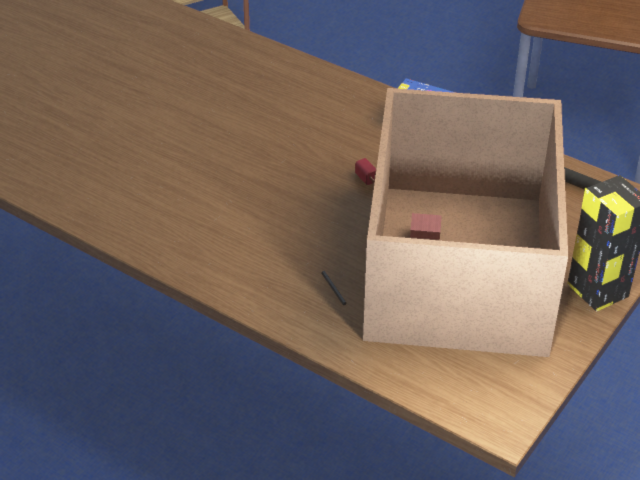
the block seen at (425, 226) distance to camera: 217 cm.
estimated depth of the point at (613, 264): 201 cm.
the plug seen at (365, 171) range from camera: 230 cm.
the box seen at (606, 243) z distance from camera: 198 cm.
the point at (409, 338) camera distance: 201 cm.
